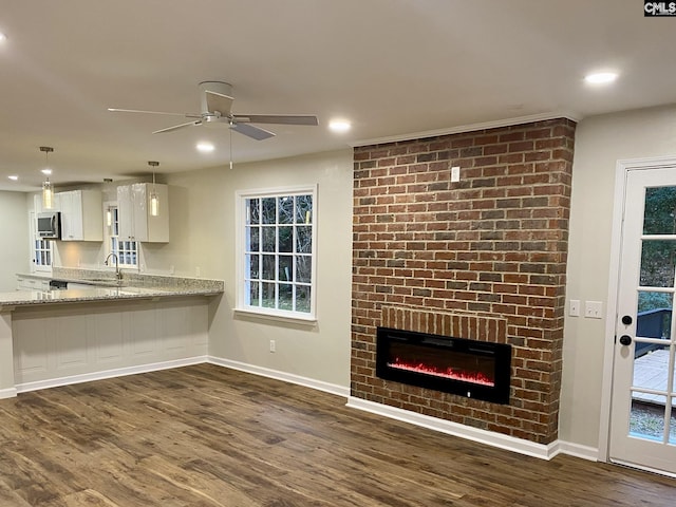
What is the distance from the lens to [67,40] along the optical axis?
2.14 meters

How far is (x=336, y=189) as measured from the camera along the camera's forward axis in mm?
4777

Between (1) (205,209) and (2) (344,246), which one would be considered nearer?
(2) (344,246)

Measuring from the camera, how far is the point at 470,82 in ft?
8.80

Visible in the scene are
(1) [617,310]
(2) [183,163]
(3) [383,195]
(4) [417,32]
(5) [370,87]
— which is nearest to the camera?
(4) [417,32]

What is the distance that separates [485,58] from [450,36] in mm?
343

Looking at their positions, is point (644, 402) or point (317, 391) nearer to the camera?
point (644, 402)

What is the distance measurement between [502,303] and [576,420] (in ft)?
3.19

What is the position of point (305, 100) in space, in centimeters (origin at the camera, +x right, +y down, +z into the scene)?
(-20, -97, 306)

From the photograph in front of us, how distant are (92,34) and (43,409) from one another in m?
3.51

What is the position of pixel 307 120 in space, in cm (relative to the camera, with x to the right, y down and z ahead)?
(-16, -72, 261)

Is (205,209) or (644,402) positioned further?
(205,209)

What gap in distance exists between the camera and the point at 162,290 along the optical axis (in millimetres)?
5770

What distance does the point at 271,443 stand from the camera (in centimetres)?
361

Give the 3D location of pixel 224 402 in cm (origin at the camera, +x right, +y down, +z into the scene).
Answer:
(-106, 140, 452)

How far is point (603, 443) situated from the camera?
3.35 meters

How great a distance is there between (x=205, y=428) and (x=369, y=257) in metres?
1.98

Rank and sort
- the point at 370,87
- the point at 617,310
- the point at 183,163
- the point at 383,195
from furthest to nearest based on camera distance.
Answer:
the point at 183,163 → the point at 383,195 → the point at 617,310 → the point at 370,87

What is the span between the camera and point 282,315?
527cm

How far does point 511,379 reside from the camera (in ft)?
11.6

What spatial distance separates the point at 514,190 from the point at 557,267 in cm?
62

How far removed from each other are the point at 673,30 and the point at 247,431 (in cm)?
364

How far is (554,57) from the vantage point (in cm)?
231
